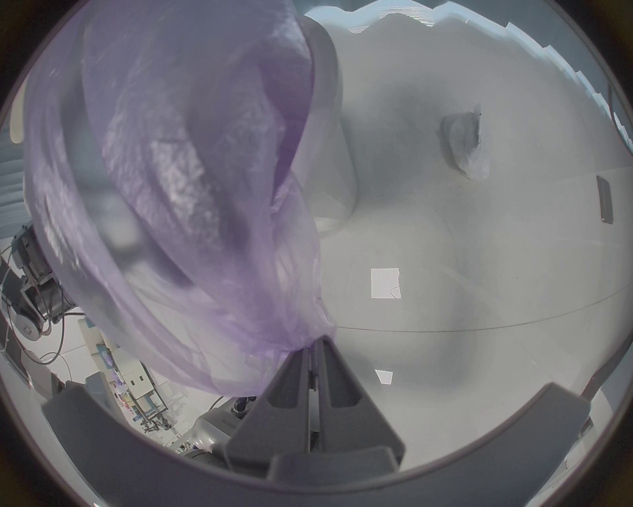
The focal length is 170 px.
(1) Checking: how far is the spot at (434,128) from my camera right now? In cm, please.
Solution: 22.2cm
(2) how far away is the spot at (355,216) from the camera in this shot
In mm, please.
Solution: 291mm
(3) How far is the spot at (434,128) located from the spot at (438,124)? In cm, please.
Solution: 1.5cm
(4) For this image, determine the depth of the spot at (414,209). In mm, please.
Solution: 255mm
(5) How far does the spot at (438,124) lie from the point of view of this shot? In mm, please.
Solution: 217mm
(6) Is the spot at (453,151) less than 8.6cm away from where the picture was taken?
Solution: Nope
